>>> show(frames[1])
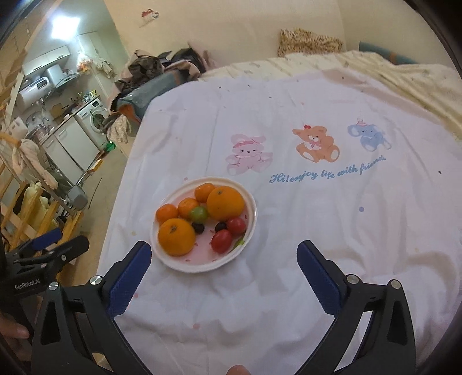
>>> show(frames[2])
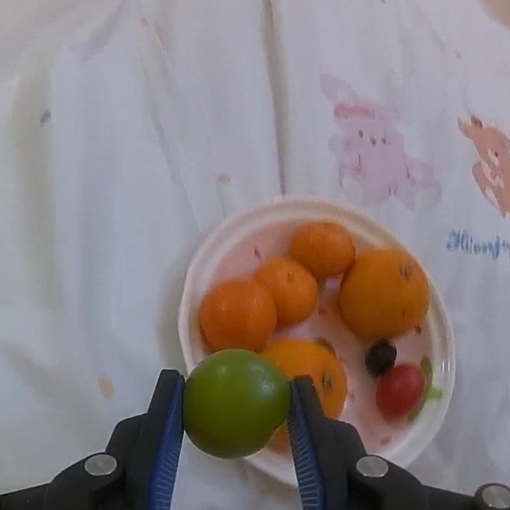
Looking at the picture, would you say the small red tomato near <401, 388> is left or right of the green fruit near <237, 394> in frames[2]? right
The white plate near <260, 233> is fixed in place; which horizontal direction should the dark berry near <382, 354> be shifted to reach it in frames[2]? left
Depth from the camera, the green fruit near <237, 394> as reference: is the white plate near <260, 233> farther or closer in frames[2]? farther
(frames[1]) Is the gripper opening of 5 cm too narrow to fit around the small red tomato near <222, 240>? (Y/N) N
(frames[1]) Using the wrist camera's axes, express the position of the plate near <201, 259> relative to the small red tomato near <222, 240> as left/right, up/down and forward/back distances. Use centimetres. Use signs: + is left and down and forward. (3.4, 3.7, 0.7)
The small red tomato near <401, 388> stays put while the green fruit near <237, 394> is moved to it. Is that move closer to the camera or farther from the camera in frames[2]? farther
